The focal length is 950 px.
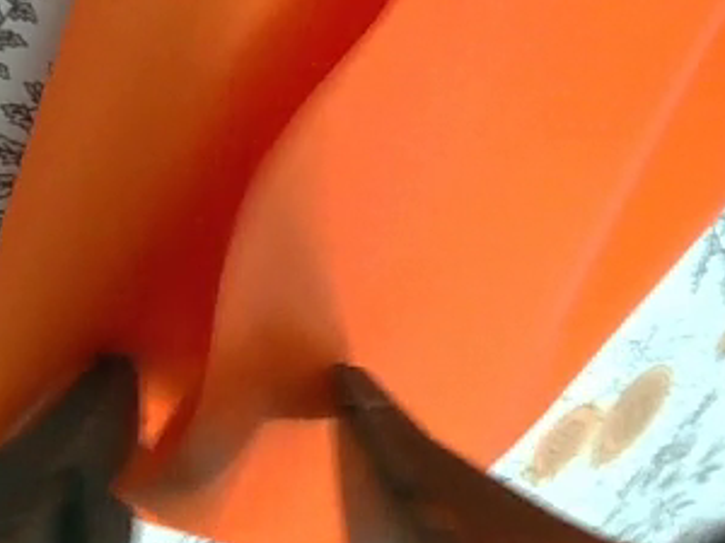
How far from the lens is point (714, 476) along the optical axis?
1.433 ft

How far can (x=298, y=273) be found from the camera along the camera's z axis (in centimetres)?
15.5

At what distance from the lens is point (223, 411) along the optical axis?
153 mm

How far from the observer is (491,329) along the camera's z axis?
0.196 m

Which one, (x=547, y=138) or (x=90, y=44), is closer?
(x=90, y=44)

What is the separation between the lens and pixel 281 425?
16.4cm

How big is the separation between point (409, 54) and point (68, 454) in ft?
0.280

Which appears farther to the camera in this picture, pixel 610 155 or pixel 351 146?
pixel 610 155

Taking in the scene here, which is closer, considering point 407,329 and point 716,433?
point 407,329

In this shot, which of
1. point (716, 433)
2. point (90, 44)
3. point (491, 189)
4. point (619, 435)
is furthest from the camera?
point (716, 433)

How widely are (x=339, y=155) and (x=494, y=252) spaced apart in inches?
1.90

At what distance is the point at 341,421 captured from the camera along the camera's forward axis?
0.131 m

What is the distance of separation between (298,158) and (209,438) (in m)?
0.048

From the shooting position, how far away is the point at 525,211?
18.6cm

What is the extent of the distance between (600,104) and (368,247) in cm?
5.5

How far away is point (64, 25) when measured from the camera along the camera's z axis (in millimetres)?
114

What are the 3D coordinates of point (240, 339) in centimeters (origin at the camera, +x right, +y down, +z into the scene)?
(-2.0, 1.1, 15.1)

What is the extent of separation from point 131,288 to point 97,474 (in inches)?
1.53

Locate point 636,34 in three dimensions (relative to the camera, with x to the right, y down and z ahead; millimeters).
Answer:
(50, -43, 181)

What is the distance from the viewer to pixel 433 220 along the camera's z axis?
0.172m

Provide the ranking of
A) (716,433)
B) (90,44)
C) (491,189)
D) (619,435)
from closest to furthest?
(90,44), (491,189), (619,435), (716,433)

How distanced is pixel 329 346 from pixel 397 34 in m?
0.054

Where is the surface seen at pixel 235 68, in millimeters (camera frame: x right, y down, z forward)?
(-18, -28, 131)
